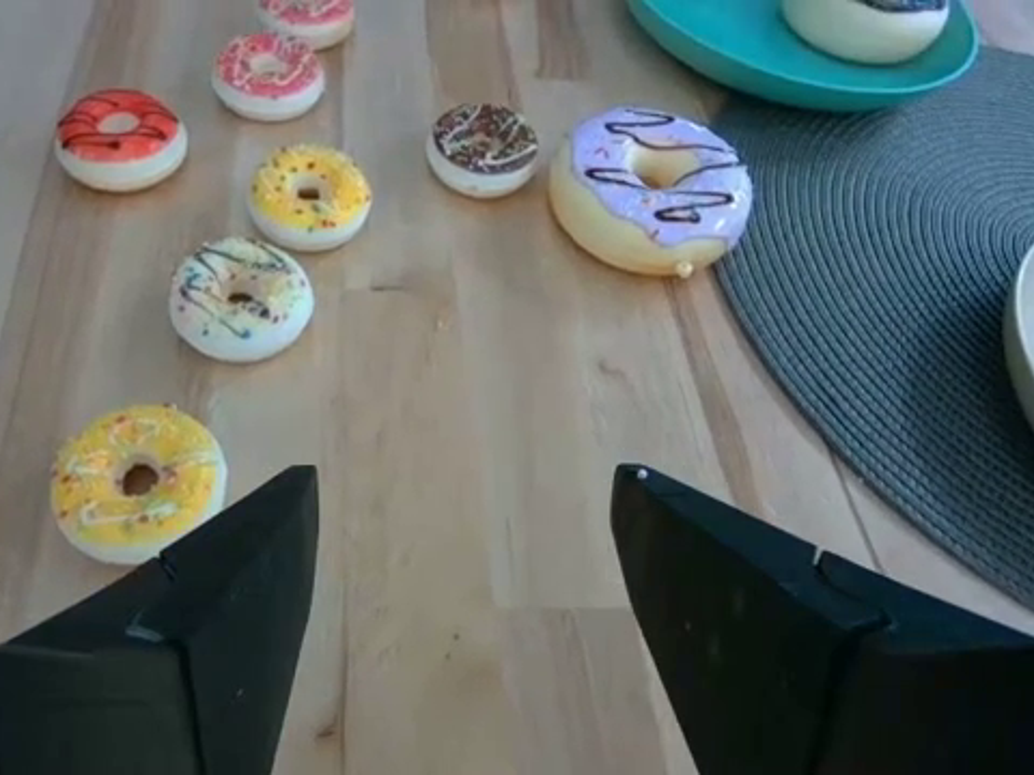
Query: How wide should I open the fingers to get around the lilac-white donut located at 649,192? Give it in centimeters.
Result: 8.0
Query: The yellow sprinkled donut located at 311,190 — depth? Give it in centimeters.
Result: 28.1
